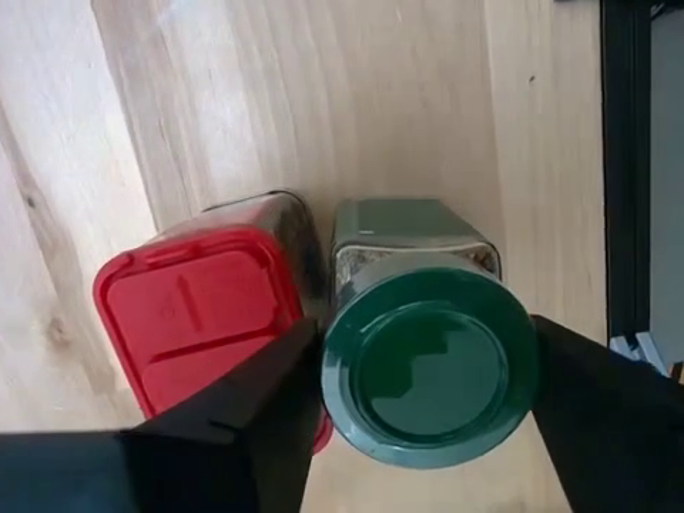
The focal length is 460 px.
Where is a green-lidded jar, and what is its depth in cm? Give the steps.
Location: (429, 354)
Opposite edges: (330, 327), (534, 341)
Span in pixels = sqrt((534 - 330)^2 + (341 - 327)^2) = 204 px
True span ≈ 3.9 cm
Distance = focal length * true span / span in pixels = 460 * 3.9 / 204 = 8.8 cm
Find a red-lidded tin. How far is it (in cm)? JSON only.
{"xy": [204, 292], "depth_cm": 10.8}
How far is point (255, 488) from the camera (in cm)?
6.3
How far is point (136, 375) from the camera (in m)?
0.113
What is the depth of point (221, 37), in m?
0.167
